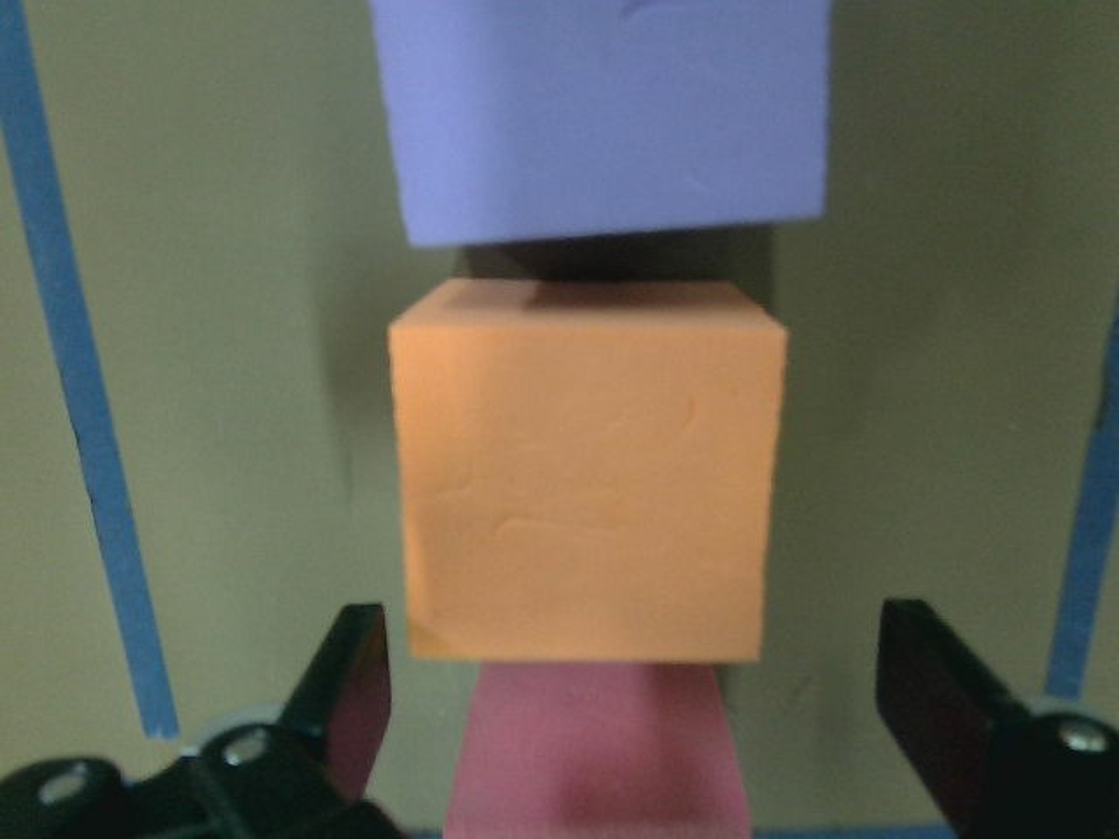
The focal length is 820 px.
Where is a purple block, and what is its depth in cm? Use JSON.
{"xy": [549, 117], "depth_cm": 11.4}
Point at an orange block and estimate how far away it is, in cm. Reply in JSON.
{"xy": [588, 423], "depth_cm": 12.8}
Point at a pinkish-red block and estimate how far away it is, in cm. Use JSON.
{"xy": [577, 750], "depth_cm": 17.6}
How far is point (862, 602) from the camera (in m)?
0.208
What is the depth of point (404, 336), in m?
0.124
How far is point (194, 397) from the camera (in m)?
0.193
